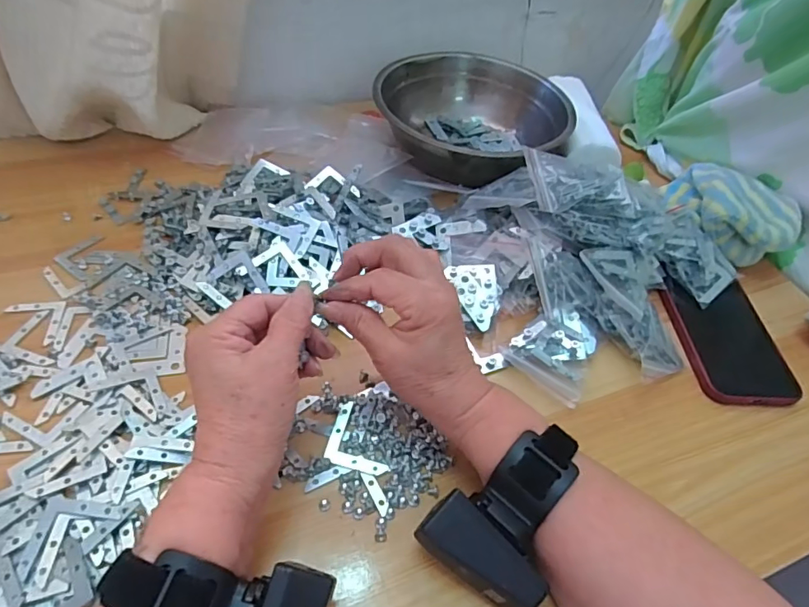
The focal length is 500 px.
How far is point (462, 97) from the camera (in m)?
0.525
